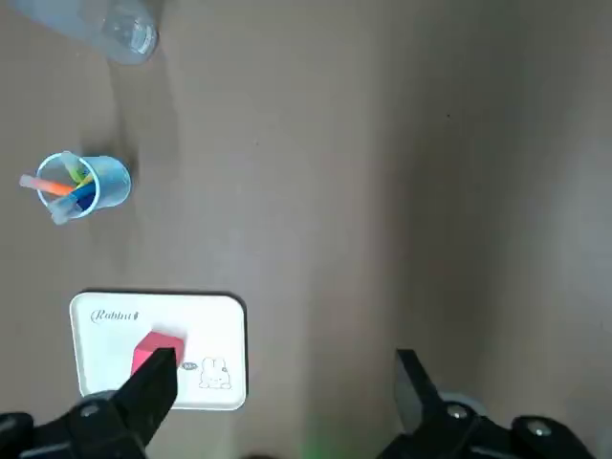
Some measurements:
Q1. From this vantage point, how far off is the surface at <391, 145>? Roughly is fine.
A1. 58 cm

Q2. farther from camera: the surface at <544, 446> than the plastic bottle at pixel <120, 23>?
A2. No

Q3. the camera and the surface at <149, 233> less than 100 cm apart?
A3. Yes

Q4. Which has the lower depth value, the surface at <217, 128> or the surface at <80, 435>?
A4. The surface at <80, 435>

Q5. Distance of the surface at <308, 140> from the lens? Roughly is fine.
A5. 58 cm

Q6. please estimate depth for the surface at <413, 339>
Roughly is fine.
A6. 65 cm

